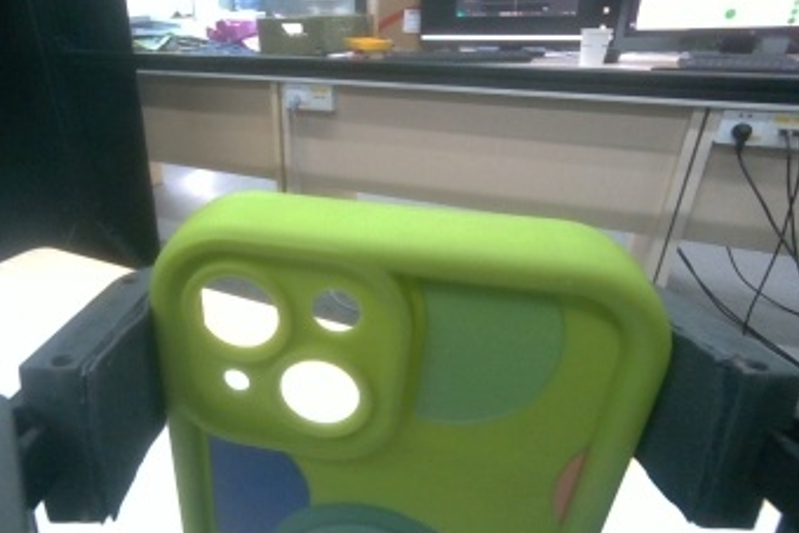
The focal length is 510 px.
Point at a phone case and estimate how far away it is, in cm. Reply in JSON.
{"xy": [414, 351], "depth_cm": 7.7}
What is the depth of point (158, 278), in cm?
7.9
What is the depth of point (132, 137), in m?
1.391
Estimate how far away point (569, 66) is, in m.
1.041
